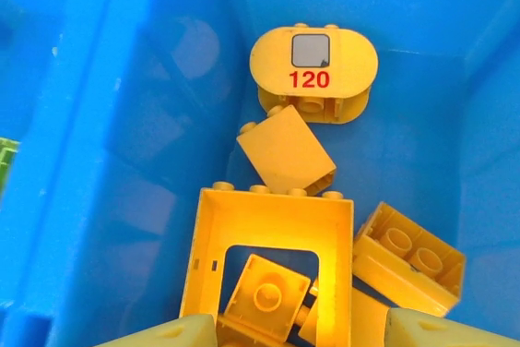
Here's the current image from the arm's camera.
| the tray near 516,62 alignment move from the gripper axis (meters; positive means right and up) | (0.09, 0.06) |
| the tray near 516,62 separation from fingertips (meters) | 0.14 |
